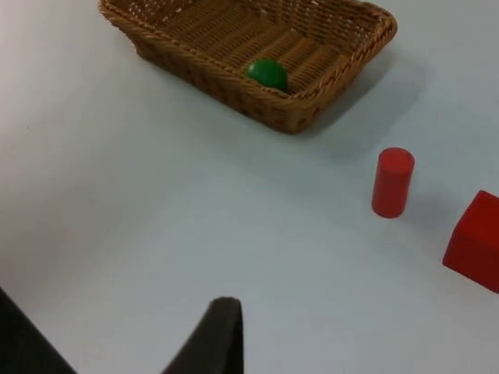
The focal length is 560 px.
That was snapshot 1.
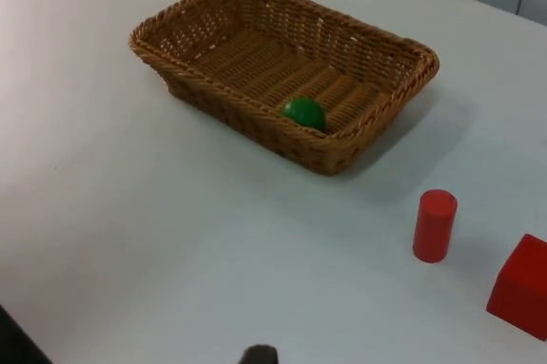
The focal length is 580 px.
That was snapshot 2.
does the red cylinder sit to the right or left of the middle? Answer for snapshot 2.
right
